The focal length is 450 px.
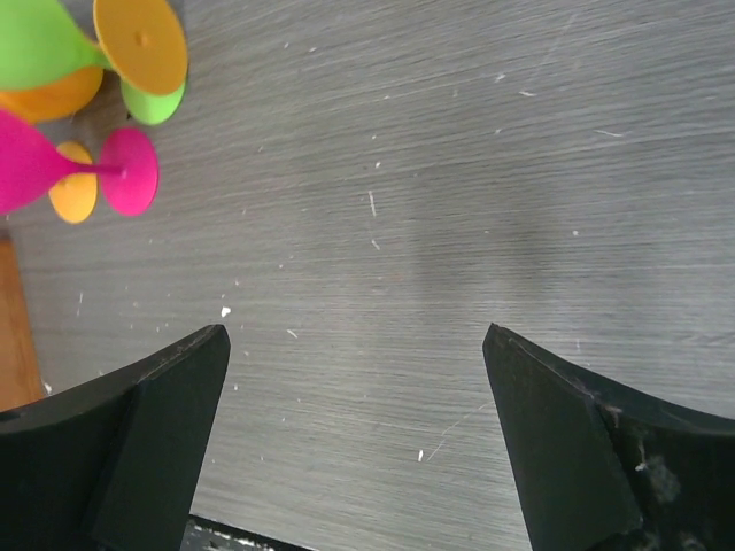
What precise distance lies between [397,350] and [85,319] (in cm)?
32.9

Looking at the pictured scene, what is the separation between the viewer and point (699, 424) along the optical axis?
67mm

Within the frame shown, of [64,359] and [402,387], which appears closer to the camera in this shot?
[402,387]

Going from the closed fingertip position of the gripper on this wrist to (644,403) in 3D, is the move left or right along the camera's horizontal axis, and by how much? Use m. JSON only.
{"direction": "right", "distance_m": 0.054}

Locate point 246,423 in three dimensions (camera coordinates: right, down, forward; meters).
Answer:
(-0.094, 0.116, 0.366)

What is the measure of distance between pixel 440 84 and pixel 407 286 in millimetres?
124

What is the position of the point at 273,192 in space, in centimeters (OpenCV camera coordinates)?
(-6.3, -6.4, 32.5)

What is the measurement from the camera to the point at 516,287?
26.2 centimetres

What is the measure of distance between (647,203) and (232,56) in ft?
0.942

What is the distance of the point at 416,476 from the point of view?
30.6cm

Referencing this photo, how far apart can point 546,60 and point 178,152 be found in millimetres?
274

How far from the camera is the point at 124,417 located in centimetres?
8.6

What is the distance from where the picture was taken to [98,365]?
44.3 centimetres

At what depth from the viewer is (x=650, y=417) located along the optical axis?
71 mm

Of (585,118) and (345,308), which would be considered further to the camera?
(345,308)

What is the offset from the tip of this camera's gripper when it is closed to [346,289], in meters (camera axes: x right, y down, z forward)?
(-0.008, -0.012, 0.161)

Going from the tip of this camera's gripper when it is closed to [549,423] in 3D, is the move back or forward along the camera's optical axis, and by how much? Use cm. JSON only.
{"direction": "back", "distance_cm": 5.1}

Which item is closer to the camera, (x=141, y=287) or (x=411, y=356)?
(x=411, y=356)

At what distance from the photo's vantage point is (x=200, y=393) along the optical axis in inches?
4.92

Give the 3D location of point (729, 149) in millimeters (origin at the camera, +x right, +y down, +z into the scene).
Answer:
(174, -62, 211)

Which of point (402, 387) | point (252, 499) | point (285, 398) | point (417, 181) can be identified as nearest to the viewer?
point (417, 181)

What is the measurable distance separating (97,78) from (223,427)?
11.91 inches

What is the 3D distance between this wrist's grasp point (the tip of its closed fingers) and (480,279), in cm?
14.2

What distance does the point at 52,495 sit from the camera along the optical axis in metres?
0.066

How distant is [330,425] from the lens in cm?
33.1

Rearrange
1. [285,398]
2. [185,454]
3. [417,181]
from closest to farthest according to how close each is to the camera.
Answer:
[185,454], [417,181], [285,398]

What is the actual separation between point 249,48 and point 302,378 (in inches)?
9.50
